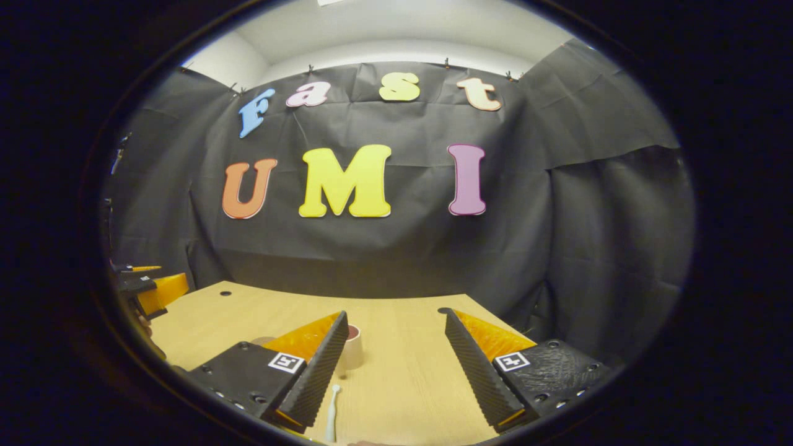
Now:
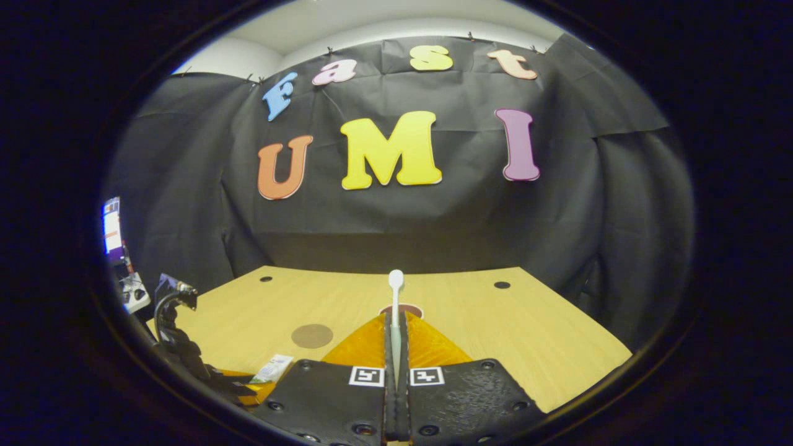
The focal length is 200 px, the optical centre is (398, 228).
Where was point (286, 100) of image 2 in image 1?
[259, 118]
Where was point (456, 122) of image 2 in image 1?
[410, 156]
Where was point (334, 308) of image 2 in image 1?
[288, 326]
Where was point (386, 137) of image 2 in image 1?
[343, 169]
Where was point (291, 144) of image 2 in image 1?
[257, 165]
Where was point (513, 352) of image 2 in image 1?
[449, 370]
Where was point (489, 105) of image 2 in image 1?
[444, 140]
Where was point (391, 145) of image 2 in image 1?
[347, 177]
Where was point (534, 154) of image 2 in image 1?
[482, 189]
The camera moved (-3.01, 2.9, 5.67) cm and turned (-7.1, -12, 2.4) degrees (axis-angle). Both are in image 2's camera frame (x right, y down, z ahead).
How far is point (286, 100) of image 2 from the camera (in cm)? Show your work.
Same point in image 1: (259, 118)
Lens distortion: too large to triangulate
Estimated depth ≈ 70.0 cm
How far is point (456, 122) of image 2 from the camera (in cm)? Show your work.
Same point in image 1: (410, 156)
Lens distortion: too large to triangulate
Estimated depth ≈ 59.9 cm
